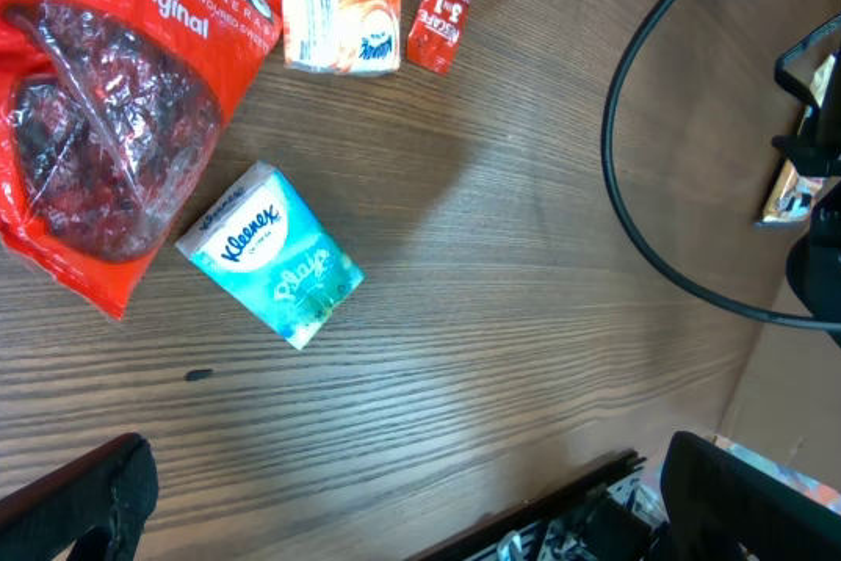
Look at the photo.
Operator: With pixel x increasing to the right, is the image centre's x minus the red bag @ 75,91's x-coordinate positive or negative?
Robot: positive
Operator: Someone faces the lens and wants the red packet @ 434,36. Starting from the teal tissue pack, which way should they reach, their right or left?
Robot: left
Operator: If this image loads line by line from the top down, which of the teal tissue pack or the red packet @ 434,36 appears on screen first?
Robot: the red packet
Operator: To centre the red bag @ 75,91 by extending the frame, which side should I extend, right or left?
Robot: left
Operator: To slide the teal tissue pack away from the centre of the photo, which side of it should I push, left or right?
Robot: right
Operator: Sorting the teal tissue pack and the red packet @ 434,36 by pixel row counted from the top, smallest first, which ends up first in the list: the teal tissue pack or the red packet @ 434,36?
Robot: the red packet
